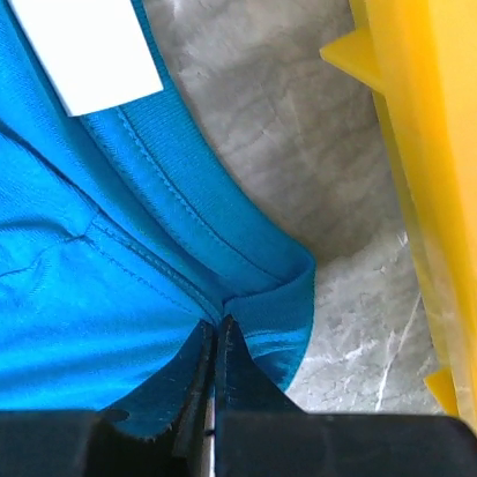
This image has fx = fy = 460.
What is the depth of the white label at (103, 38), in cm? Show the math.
Physical span: about 2.3 cm
Endpoints: (40, 63), (138, 25)
Span in the image = sqrt((138 - 40)^2 + (63 - 25)^2) = 105 px
Depth = focal length * physical span / span in the image = 460 * 2.3 / 105 = 10.1 cm
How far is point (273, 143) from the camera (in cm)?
11.9
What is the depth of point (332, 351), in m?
0.17
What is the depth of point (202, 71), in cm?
10.6
